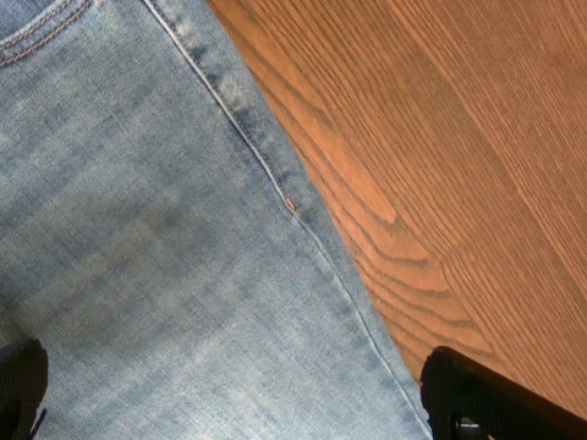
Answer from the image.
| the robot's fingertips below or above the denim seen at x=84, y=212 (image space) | below |
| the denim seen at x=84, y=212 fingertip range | 0.12m |
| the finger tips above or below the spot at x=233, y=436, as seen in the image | above |
